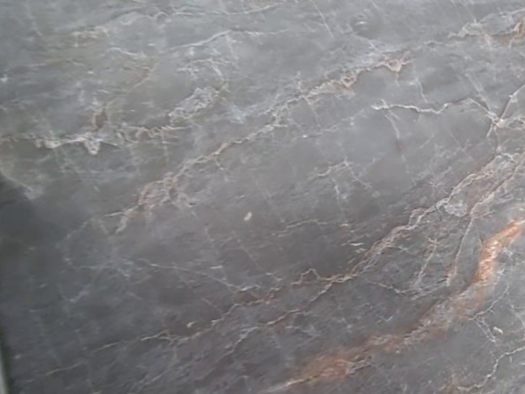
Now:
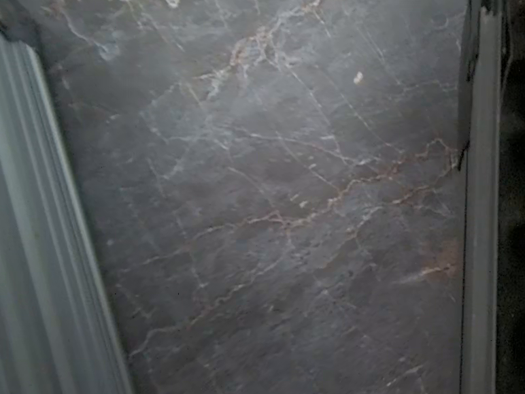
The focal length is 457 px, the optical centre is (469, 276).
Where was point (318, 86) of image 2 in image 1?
[211, 228]
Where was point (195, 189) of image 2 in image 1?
[95, 314]
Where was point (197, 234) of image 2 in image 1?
[92, 353]
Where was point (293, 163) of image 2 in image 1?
[182, 293]
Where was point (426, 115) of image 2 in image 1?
[302, 254]
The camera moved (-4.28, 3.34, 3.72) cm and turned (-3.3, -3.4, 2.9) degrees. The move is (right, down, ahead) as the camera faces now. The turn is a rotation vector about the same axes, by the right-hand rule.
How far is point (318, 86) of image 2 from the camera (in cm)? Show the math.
Same point in image 1: (211, 228)
Lens distortion: small, but non-square pixels can throw off triangulation
Depth by eye ≈ 14.6 cm
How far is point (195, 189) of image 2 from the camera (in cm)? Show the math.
Same point in image 1: (95, 314)
Lens distortion: small, but non-square pixels can throw off triangulation
Depth by eye ≈ 13.4 cm
